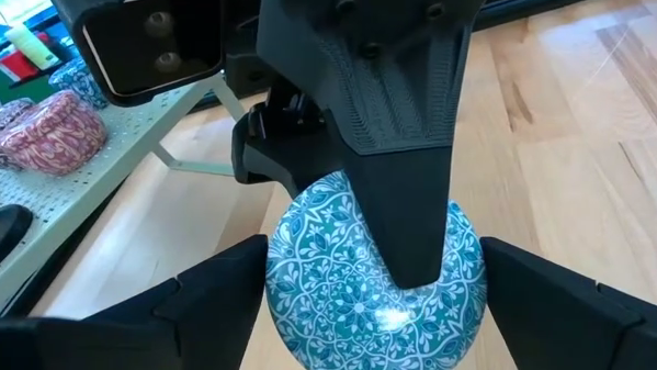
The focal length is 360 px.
Question: Where along the depth axis is the surface at (270,192), counting from the camera? Reply in plain English.
Answer: I'd say 385mm.

Question: Can you tell me which is farther away, the surface at (291,360) or the surface at (419,318)? Reply in plain English.
Answer: The surface at (291,360).

Question: how far apart the surface at (419,318) and the surface at (291,360)
Reply in plain English.
Answer: It's about 191mm.

Question: Does the surface at (510,86) fall at a range of less than 600mm from the camera?
Answer: yes

